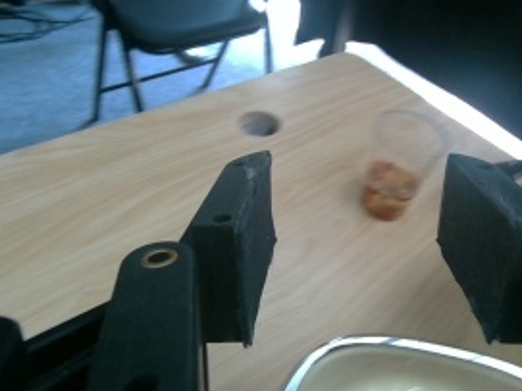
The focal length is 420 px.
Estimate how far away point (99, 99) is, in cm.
125.3
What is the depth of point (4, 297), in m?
0.302
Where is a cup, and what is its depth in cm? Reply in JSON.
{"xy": [391, 182], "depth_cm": 39.0}
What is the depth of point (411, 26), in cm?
151.9
